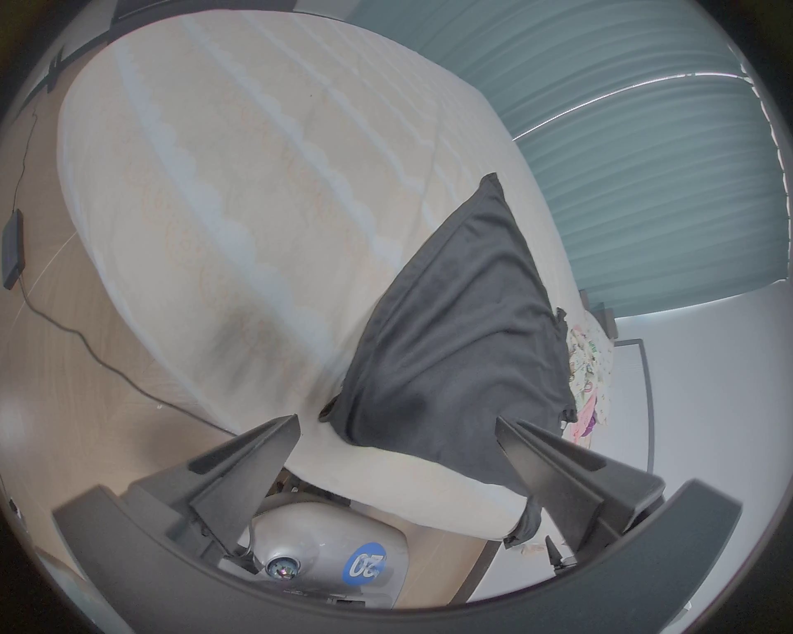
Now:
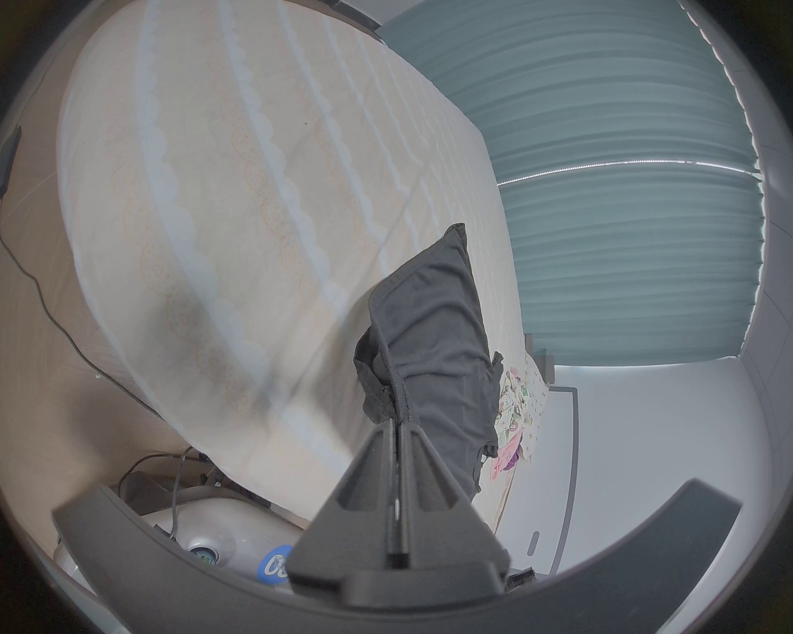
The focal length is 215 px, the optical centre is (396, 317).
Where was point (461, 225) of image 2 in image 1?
[493, 175]
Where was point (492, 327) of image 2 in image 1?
[548, 283]
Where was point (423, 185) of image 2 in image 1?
[443, 140]
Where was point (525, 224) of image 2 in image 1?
[552, 174]
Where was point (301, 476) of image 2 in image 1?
[383, 462]
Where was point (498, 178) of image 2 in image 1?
[512, 133]
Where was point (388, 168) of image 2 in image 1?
[404, 126]
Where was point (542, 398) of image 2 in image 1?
[609, 356]
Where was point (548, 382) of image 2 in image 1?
[612, 338]
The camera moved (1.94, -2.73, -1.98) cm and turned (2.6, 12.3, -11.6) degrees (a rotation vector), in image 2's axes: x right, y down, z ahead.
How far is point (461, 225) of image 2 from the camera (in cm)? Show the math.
Same point in image 1: (493, 175)
Lens distortion: too large to triangulate
Depth by eye ≈ 36.9 cm
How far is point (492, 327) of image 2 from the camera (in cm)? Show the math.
Same point in image 1: (548, 283)
Lens distortion: too large to triangulate
Depth by eye ≈ 58.4 cm
